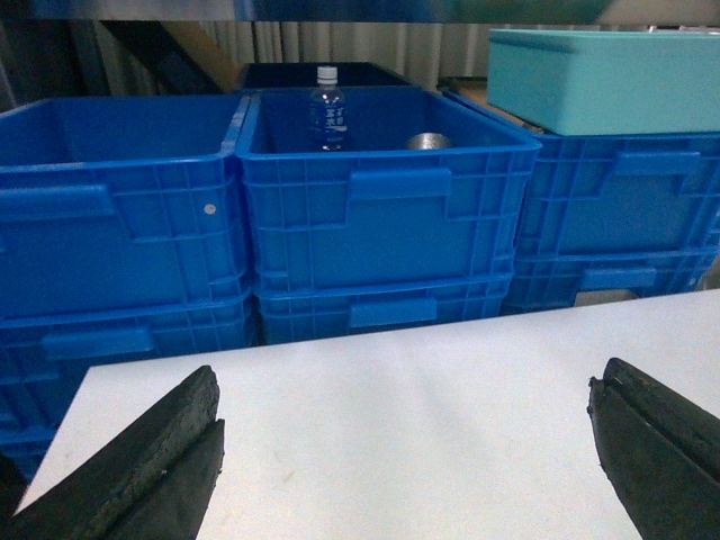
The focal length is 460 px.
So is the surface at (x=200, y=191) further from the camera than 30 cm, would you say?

Yep

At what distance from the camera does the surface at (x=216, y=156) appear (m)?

0.417 m

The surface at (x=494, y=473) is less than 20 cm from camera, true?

Nope

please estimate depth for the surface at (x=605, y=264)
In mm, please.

605 mm

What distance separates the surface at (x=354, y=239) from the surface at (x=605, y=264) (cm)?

35.1 cm

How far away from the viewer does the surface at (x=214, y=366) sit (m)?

0.480 m

